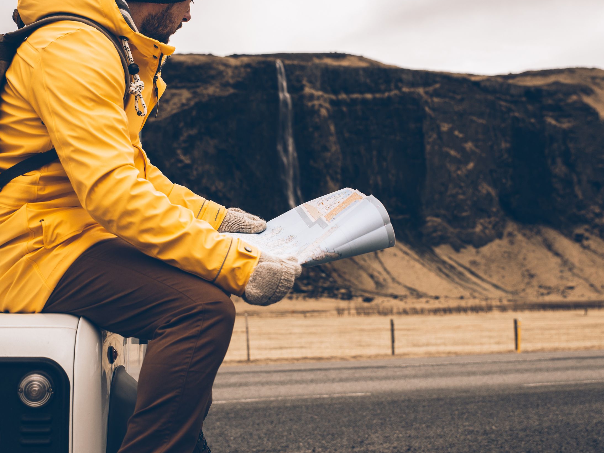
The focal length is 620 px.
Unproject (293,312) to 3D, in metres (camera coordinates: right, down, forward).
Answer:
(-0.39, 4.08, 29.75)

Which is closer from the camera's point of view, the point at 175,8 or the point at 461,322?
the point at 175,8

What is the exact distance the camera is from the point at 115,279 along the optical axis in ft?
5.44

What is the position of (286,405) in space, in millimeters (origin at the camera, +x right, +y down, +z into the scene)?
(-172, 1980, 6966)

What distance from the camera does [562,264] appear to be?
5010cm

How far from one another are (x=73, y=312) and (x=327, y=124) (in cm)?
4852

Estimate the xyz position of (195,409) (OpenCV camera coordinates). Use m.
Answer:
(-0.27, 0.46, 1.57)

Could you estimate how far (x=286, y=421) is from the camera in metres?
6.00

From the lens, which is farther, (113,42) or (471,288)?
(471,288)

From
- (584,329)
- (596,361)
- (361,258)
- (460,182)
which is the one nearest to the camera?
(596,361)

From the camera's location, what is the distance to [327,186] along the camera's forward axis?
48.5 meters

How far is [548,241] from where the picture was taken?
2093 inches

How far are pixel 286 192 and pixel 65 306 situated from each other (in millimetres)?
45724

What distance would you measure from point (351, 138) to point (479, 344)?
113 feet

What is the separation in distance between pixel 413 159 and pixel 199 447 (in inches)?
2021

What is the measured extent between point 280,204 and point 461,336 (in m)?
26.9

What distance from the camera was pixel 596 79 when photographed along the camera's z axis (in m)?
65.7

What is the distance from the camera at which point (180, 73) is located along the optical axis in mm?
48046

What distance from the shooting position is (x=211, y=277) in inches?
63.8

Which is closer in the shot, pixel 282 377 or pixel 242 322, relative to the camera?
pixel 282 377

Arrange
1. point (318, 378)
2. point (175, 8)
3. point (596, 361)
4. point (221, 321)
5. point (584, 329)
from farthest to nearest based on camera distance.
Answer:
1. point (584, 329)
2. point (596, 361)
3. point (318, 378)
4. point (175, 8)
5. point (221, 321)

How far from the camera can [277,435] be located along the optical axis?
5327 millimetres

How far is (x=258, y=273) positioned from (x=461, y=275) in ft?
154
